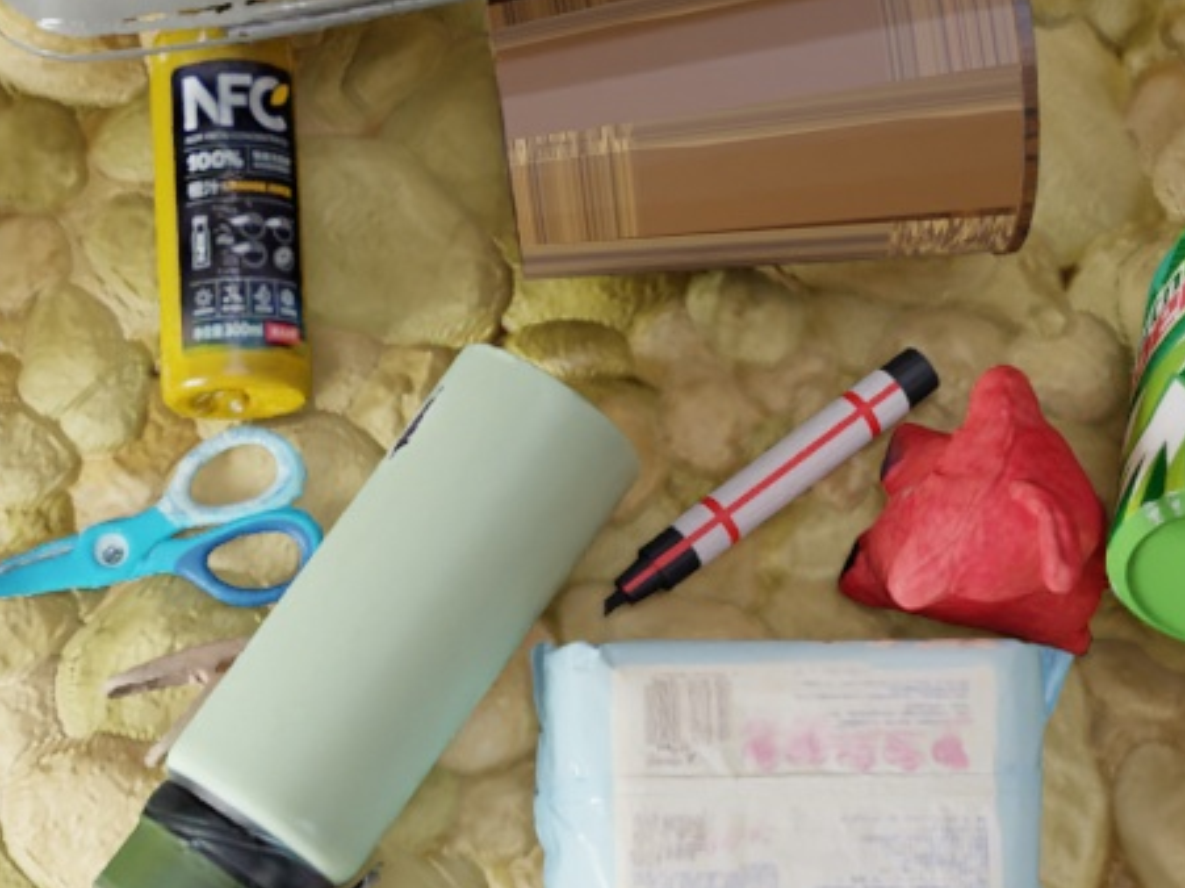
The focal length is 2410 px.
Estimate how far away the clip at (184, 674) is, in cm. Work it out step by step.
Edges: (244, 636), (149, 767)
True span across the view ≈ 5.6 cm
Span in the image = √((244 - 149)² + (767 - 636)²) = 162 px
Distance = focal length · true span / span in the image = 2410 · 5.6 / 162 = 83.3 cm
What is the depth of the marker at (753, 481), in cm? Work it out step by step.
Edges: (603, 606), (933, 363)
True span across the view ≈ 14.5 cm
Span in the image = √((933 - 603)² + (606 - 363)²) = 410 px
Distance = focal length · true span / span in the image = 2410 · 14.5 / 410 = 85.2 cm
